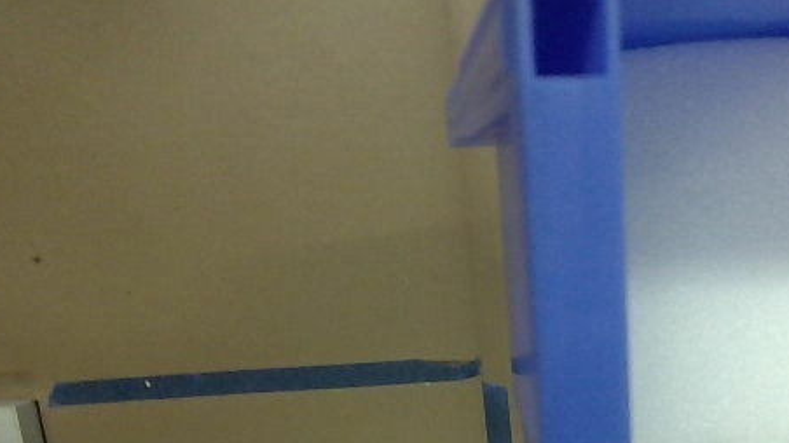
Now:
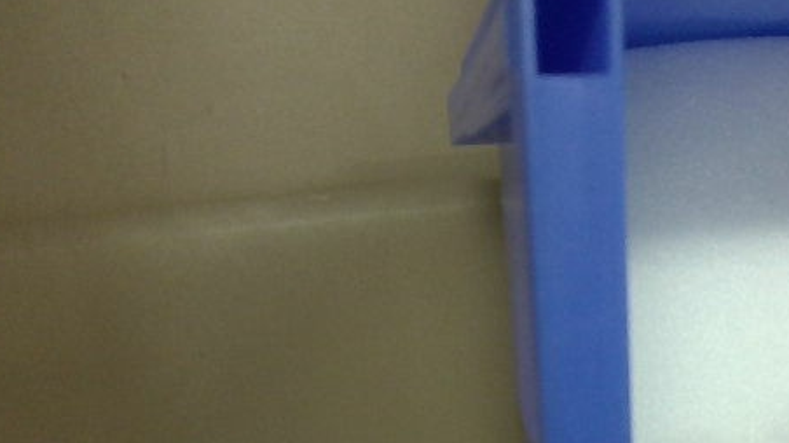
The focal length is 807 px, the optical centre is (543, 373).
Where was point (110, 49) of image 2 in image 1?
out of view
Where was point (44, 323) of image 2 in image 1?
out of view
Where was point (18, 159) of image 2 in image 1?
out of view
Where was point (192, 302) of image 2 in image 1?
out of view
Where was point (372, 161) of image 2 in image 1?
out of view
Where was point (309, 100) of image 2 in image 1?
out of view
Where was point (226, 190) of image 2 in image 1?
out of view
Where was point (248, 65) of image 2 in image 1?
out of view
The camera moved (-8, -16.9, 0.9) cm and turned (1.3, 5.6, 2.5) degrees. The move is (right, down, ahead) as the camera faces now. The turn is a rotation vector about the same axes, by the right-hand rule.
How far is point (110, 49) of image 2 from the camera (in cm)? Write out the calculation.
Match in image 1: out of view, so can't triangulate
Depth by eye ~ 24.7 cm
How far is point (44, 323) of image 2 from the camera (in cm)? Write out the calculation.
Match in image 1: out of view, so can't triangulate
Depth by eye ~ 25.9 cm
